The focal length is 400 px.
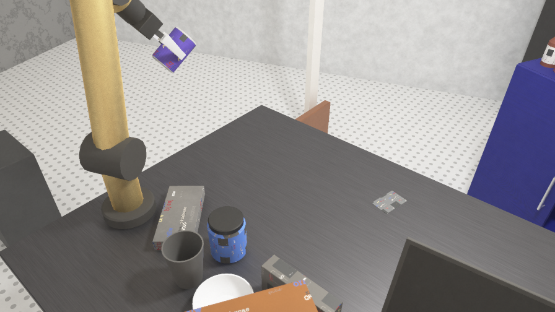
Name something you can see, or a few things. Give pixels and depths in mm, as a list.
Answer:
- jar [227,234]: 886 mm
- card [389,202]: 1114 mm
- cup [184,251]: 908 mm
- box [179,212]: 1034 mm

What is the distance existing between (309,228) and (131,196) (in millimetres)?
457

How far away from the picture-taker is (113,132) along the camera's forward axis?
90.5cm

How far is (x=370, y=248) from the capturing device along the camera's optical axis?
3.225 feet

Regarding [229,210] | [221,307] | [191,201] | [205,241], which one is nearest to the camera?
[221,307]

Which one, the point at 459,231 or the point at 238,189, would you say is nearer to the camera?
the point at 459,231

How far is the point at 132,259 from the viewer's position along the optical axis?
0.953 metres

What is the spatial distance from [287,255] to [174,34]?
665mm

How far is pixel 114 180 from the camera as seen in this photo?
3.166 ft

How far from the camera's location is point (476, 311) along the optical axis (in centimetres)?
70.9

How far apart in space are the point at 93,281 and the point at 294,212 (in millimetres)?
510

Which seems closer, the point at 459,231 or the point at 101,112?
the point at 101,112

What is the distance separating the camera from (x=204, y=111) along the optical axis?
112.69 inches

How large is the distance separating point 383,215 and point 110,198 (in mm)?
706

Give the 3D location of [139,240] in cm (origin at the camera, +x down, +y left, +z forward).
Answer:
(21.0, 34.3, 100.0)

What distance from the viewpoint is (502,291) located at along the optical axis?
0.678 m

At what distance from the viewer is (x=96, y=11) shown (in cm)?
78.7

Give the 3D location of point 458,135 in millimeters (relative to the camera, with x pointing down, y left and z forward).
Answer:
(-131, -1183, 2628)
